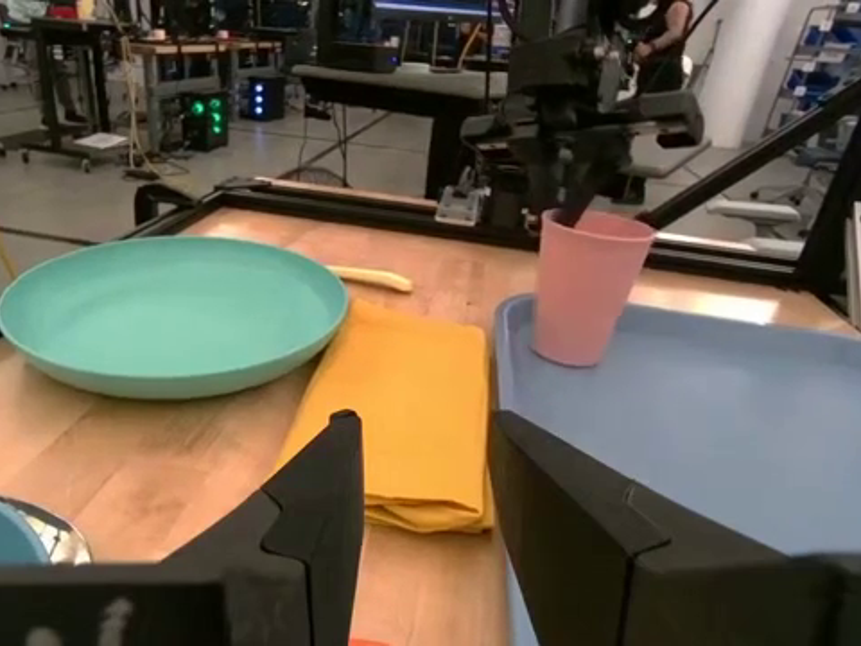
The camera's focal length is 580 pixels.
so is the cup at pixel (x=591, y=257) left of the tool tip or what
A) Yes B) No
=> B
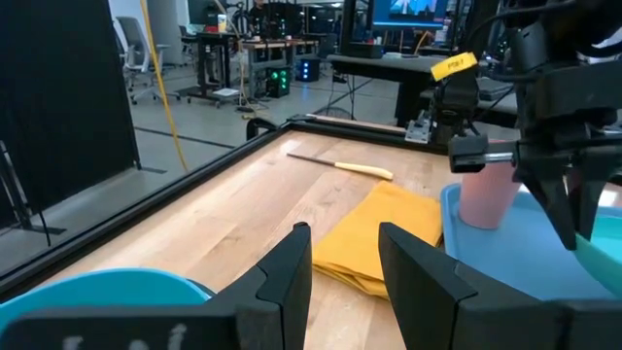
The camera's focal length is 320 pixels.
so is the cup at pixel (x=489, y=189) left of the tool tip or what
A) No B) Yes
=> A
